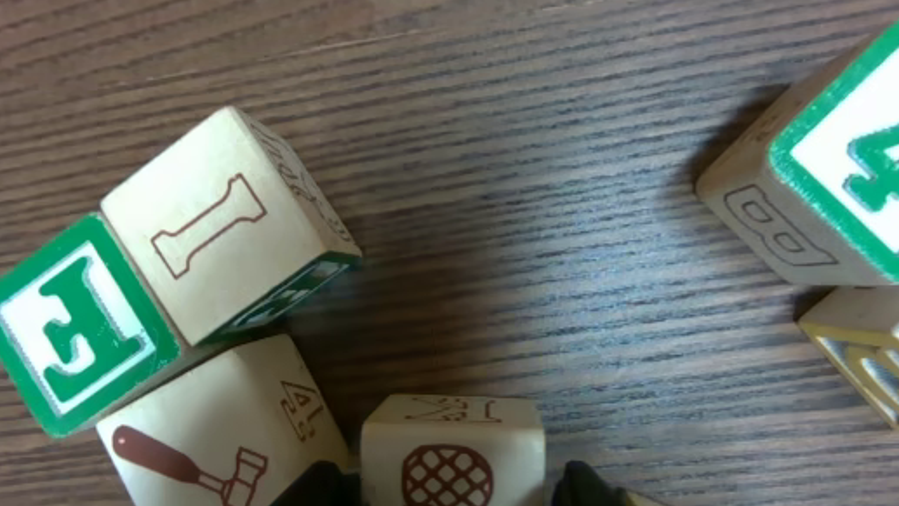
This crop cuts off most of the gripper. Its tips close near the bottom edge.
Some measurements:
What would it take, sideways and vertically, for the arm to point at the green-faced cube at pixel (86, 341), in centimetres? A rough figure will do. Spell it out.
Six centimetres to the left / two centimetres up.
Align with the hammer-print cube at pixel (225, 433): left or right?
Left.
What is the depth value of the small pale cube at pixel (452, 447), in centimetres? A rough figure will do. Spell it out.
Nine centimetres.
